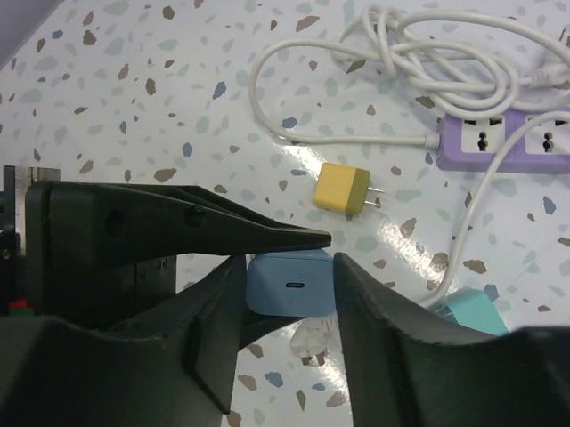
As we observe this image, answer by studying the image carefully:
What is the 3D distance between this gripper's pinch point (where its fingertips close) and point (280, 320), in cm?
2.9

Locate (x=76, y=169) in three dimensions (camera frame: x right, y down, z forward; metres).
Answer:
(-0.249, -0.057, 0.401)

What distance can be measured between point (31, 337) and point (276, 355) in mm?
320

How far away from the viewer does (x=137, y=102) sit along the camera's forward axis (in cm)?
39.6

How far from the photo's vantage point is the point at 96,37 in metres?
0.42

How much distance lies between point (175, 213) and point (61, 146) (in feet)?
1.26

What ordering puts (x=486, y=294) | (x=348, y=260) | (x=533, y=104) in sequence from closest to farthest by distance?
(x=348, y=260) → (x=533, y=104) → (x=486, y=294)

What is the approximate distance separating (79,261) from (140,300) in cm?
5.9

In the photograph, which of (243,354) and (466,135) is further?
(243,354)

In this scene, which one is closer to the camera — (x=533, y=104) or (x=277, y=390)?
(x=533, y=104)

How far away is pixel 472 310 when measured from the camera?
0.28m

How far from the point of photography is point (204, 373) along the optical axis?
83 mm

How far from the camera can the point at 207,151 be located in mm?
371

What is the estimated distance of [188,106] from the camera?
0.38 meters

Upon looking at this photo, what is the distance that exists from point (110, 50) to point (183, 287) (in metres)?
0.30

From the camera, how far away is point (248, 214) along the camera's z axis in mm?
164

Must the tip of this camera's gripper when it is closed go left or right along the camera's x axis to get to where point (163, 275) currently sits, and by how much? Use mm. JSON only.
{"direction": "left", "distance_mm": 59}

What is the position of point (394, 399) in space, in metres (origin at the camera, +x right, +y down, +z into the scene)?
(0.020, 0.034, 0.066)

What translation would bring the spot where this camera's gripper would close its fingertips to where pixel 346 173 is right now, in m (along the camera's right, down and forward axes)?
(0.049, -0.059, 0.163)

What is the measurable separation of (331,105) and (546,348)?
1.127ft

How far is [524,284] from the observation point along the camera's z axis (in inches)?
11.74

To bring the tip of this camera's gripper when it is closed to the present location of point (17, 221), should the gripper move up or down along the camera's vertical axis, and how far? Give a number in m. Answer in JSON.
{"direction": "up", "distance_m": 0.017}

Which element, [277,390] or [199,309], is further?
[277,390]

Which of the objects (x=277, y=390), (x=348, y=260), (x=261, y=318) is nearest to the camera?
(x=348, y=260)

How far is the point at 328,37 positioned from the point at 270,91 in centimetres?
8.1

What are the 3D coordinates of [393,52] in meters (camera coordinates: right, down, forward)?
(0.087, -0.143, 0.298)

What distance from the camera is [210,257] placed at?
1.169 feet
